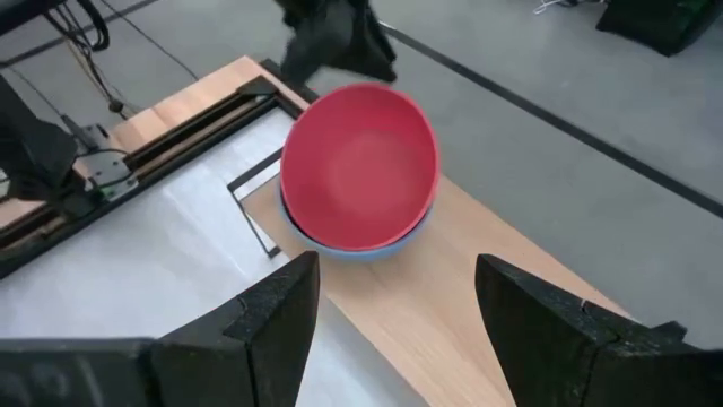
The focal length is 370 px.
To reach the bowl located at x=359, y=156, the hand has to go left.
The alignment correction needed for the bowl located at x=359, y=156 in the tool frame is 0.7 in left and 1.0 in down.
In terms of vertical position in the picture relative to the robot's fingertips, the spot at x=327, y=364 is further down.
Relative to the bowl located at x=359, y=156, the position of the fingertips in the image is lower.
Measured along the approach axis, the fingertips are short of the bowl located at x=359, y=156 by 10.3 in.
